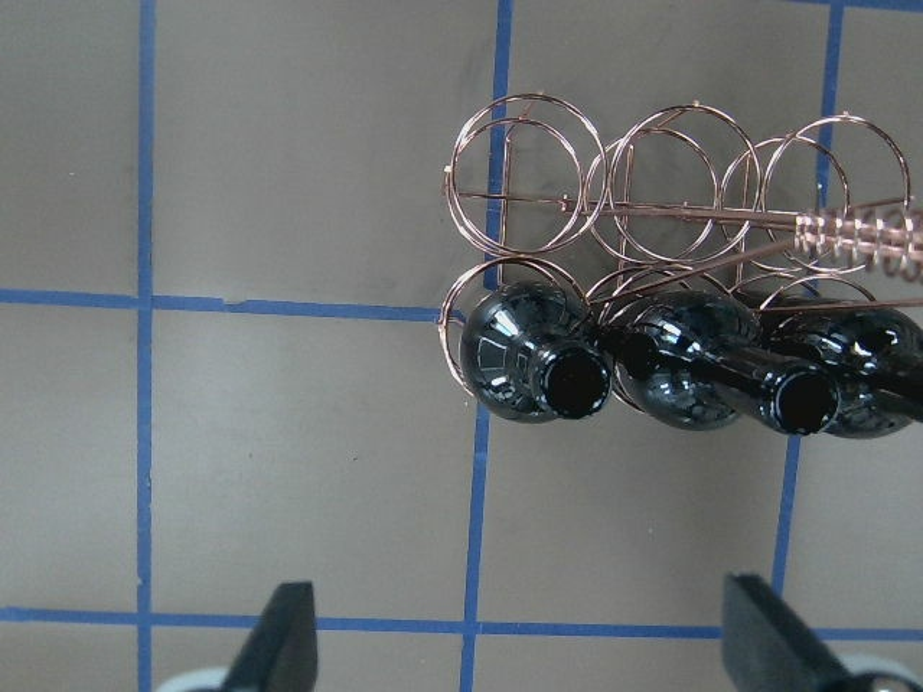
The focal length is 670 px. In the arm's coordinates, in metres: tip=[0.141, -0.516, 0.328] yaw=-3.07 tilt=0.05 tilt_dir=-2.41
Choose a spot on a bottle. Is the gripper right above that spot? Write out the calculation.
Bottle: pixel (534, 364)
Spot straight below the gripper: (465, 397)
Gap right in the picture ≈ 0.017 m
Gap up in the picture ≈ 0.047 m
Picture right, in the arm's axes = (cos(yaw), sin(yaw)) = (cos(-3.07), sin(-3.07)) = (-0.997, -0.072)
Picture up, in the arm's axes = (-sin(yaw), cos(yaw)) = (0.072, -0.997)
Move = gap right × picture right + gap up × picture up = 0.017 × (-0.997, -0.072) + 0.047 × (0.072, -0.997) = (-0.014, -0.048) m
Goal = tip + move = (0.141, -0.516) + (-0.014, -0.048) = (0.127, -0.564) m
Length of the move = √((-0.014)² + (-0.048)²) = 0.050 m
Lined up (within 0.02 m)? 0.050 ≥ 0.02, so no
